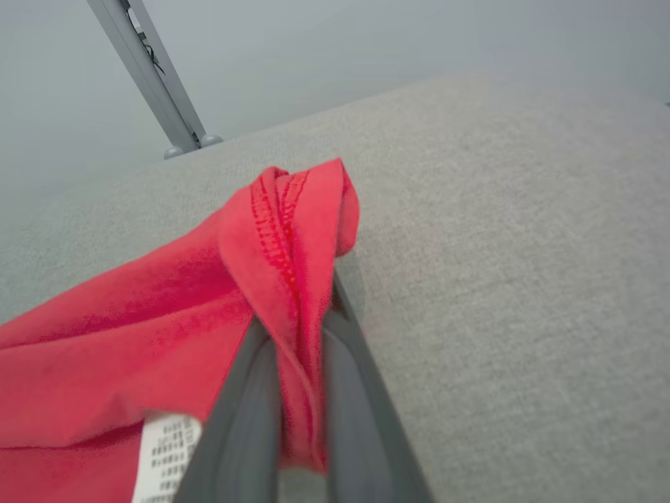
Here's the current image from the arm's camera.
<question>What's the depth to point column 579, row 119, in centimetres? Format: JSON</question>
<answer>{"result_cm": 22.8}</answer>
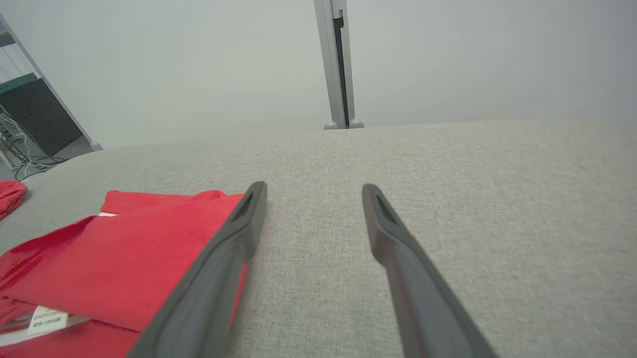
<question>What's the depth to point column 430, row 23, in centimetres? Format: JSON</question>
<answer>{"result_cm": 50.6}</answer>
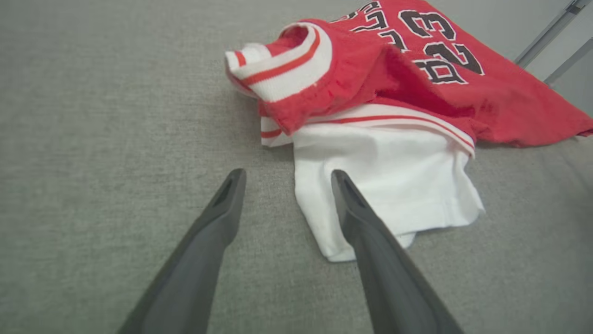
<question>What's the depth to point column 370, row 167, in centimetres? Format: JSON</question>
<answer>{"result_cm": 13.8}</answer>
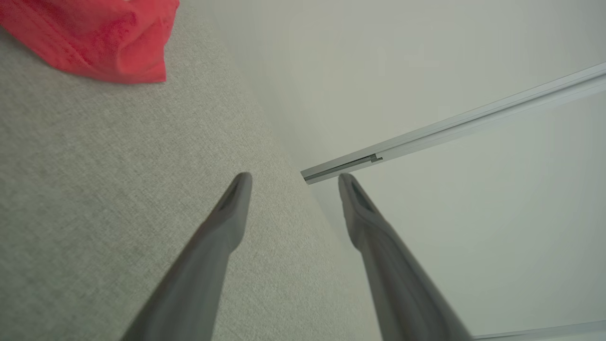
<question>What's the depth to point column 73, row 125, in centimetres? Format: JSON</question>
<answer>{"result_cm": 13.4}</answer>
